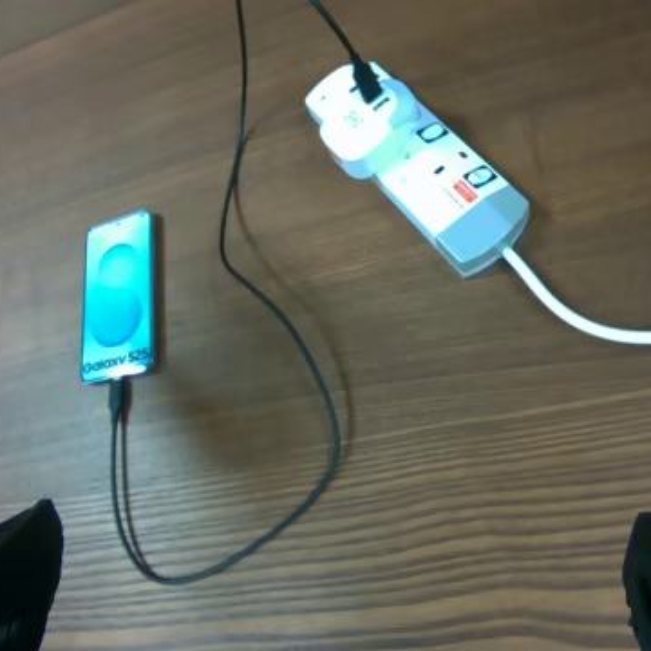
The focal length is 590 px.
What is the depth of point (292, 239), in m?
0.466
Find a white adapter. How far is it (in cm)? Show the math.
Pixel: (391, 143)
Edge pixels: (387, 194), (447, 129)
Span in pixels = √((447 − 387)² + (194 − 129)²) = 88 px
Actual span ≈ 6.7 cm
Depth = focal length × actual span / span in pixels = 590 × 6.7 / 88 = 44.9 cm
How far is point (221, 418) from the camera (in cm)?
43.3
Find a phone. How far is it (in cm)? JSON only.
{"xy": [118, 355], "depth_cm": 47.0}
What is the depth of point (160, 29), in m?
0.601
